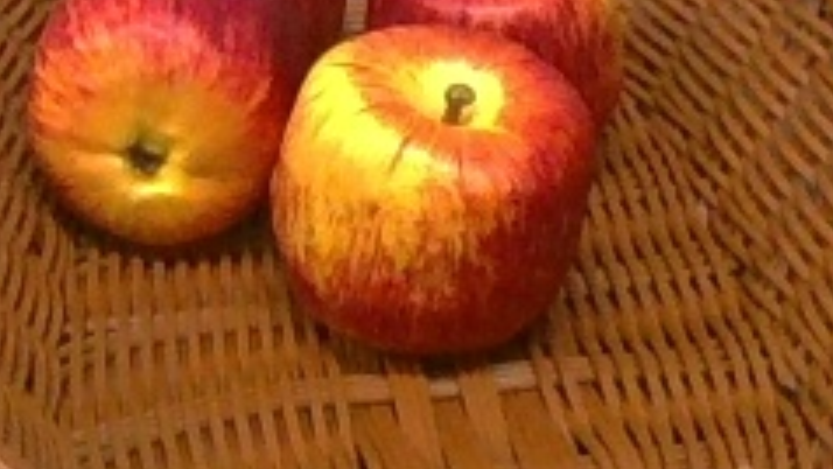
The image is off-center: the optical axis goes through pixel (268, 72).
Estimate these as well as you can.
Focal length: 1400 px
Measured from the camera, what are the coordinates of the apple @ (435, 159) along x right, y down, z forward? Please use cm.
(3.3, 1.7, 27.7)
